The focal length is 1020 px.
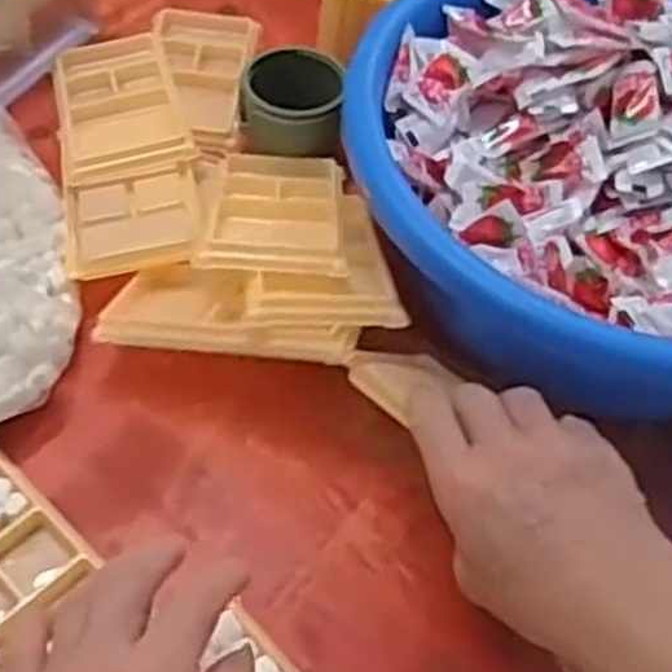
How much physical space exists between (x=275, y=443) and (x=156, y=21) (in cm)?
36.1

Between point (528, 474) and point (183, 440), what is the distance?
7.88 inches

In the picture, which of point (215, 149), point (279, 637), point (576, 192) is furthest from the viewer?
point (215, 149)

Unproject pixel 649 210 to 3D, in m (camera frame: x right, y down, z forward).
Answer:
(0.176, -0.072, 0.575)

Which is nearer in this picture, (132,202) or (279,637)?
(279,637)

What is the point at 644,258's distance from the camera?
0.547 metres

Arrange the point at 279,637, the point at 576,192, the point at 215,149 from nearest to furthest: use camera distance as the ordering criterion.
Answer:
1. the point at 279,637
2. the point at 576,192
3. the point at 215,149

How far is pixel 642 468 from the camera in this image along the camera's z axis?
54.7 cm

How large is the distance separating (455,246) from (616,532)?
0.151 metres

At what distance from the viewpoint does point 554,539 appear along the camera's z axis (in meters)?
0.402

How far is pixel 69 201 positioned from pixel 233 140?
118 mm

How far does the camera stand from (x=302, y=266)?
528 millimetres

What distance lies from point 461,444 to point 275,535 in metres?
0.121

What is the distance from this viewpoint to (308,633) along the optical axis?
0.482 meters

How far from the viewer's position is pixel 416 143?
56.8 cm

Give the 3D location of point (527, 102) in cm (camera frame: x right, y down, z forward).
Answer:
(11.1, -13.6, 58.9)

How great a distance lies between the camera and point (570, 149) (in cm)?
57.7

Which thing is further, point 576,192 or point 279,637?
point 576,192

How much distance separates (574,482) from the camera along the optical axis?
0.411m

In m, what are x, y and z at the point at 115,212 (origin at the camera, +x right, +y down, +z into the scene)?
(-0.132, -0.074, 0.603)

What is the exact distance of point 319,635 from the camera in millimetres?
482

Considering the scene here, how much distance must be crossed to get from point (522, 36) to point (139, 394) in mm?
304
